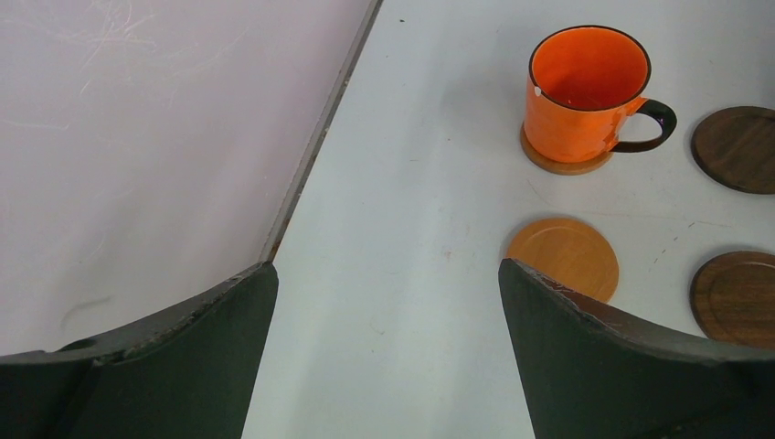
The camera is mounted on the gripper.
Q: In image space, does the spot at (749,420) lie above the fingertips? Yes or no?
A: No.
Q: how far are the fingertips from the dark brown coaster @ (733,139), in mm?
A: 377 mm.
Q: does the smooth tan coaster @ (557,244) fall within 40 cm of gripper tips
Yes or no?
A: Yes.
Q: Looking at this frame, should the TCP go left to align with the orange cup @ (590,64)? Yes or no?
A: No.
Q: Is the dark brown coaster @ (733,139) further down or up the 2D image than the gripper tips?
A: Up.
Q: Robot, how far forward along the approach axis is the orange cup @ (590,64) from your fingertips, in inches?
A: 10 in.
